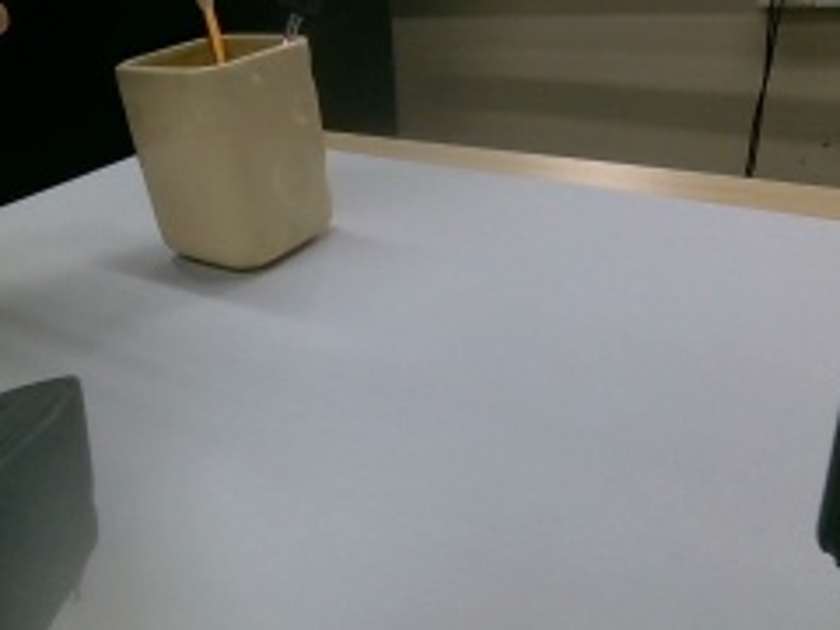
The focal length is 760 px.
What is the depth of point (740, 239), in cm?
38.3
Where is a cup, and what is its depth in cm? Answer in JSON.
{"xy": [229, 148], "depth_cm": 38.0}
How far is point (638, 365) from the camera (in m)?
0.30
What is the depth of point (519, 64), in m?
1.56
